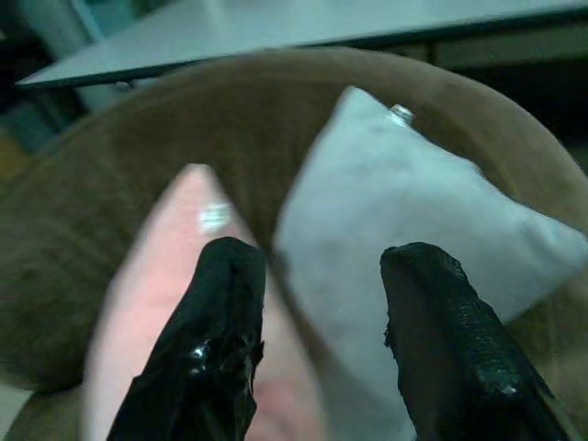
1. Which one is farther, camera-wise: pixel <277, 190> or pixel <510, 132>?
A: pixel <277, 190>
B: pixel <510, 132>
A
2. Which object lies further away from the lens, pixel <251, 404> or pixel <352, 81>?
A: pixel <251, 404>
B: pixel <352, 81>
B
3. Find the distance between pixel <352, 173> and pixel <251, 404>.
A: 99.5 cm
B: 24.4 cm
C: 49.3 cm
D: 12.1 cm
B
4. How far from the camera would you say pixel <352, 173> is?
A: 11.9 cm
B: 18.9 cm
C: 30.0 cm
C
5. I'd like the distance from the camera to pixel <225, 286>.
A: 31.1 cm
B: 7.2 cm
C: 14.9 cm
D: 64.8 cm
B
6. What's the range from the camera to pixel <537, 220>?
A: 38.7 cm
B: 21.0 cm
B
